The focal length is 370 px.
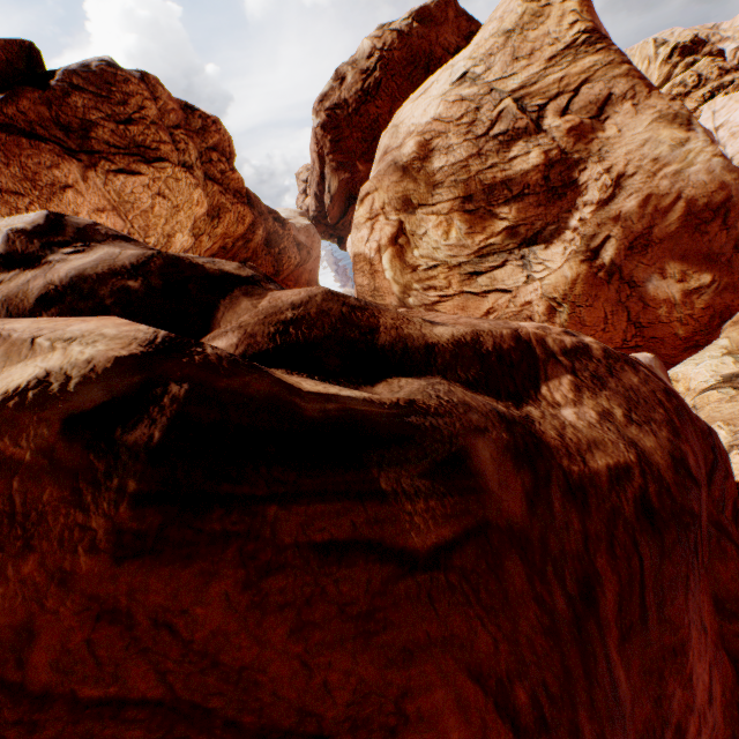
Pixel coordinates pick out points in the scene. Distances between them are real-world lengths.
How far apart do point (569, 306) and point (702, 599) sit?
1933cm

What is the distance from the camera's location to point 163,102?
24844mm

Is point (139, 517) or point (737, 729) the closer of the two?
point (139, 517)

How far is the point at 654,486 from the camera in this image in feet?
16.4

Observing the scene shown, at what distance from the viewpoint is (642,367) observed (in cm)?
743

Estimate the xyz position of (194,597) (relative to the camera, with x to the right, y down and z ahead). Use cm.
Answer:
(-99, 129, 209)

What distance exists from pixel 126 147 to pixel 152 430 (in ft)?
94.3

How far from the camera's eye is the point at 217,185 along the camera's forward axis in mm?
28797

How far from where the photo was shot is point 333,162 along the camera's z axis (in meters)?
45.0

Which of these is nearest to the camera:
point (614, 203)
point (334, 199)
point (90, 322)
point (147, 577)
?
point (147, 577)

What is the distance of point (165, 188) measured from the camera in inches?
934

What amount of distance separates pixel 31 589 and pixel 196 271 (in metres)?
5.33

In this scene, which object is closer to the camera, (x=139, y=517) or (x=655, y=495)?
(x=139, y=517)

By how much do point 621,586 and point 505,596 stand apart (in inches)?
79.4

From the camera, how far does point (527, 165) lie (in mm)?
22609

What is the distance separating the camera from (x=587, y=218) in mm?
22016

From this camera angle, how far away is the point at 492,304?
2419 centimetres

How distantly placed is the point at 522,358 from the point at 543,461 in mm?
2196

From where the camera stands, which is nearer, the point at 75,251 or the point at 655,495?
the point at 655,495

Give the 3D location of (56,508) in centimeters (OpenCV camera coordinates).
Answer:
(-179, 79, 211)

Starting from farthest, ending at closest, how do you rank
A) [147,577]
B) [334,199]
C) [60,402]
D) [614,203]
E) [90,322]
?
[334,199]
[614,203]
[90,322]
[60,402]
[147,577]

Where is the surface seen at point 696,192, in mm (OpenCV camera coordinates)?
(17345, -9391, 19578)

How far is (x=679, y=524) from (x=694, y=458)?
1.57 m
